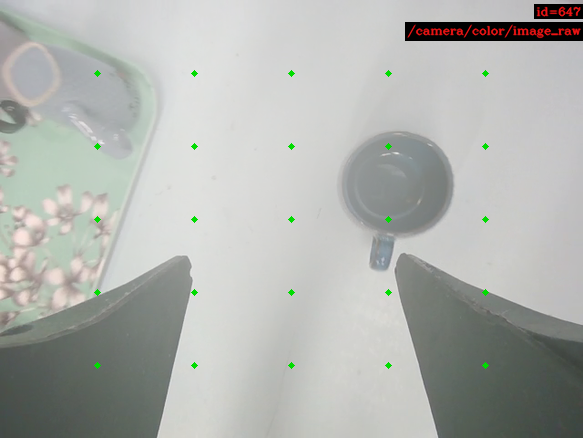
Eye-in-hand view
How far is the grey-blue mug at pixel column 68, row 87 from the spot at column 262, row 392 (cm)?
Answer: about 30.9 cm
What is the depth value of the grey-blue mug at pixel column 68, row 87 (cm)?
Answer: about 26.4 cm
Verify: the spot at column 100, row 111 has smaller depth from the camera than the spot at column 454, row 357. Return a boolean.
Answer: false
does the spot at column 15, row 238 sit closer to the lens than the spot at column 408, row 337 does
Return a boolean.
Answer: false
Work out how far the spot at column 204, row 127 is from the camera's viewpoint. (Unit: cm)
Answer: about 33.6 cm
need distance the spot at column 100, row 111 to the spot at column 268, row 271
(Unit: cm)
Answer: about 19.8 cm
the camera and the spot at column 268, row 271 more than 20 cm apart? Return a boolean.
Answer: true
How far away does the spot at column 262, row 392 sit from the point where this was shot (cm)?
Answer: about 34.2 cm
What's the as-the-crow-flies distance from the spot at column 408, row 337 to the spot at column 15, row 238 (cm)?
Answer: about 40.9 cm
